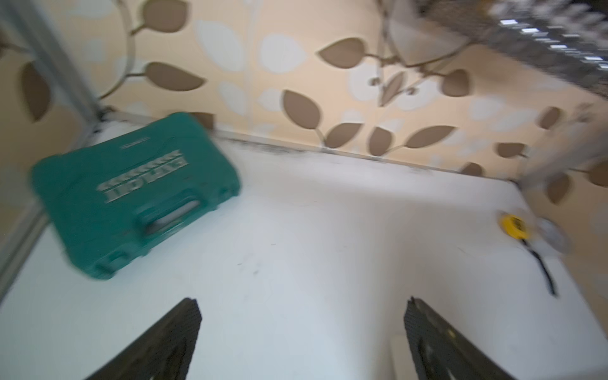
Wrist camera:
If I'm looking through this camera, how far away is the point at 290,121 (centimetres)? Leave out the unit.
50.0

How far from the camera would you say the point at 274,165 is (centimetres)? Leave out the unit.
48.4

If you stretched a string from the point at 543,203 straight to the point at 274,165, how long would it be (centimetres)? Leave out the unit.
84.0

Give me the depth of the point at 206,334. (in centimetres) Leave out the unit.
30.6

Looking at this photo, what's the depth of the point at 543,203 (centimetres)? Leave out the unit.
65.9

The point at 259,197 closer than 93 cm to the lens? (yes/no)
yes

